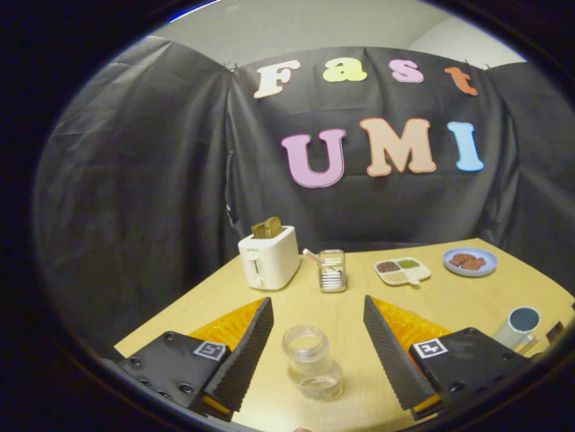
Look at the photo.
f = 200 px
**Estimate depth: the spot at pixel [402, 336].**
2.9 inches from the camera.

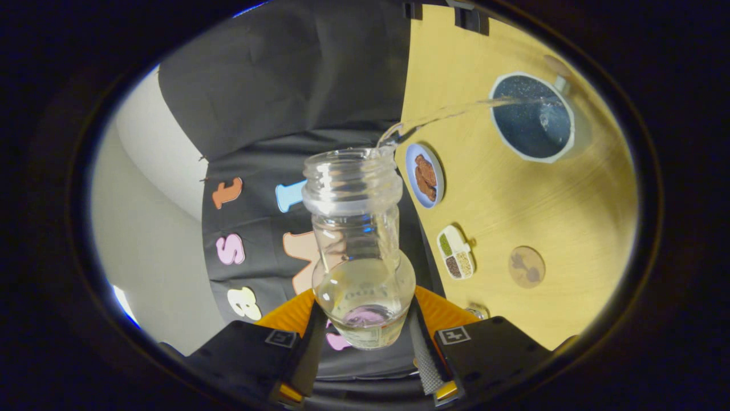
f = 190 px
**Estimate depth: the spot at pixel [349, 119].**
41.1 inches from the camera.

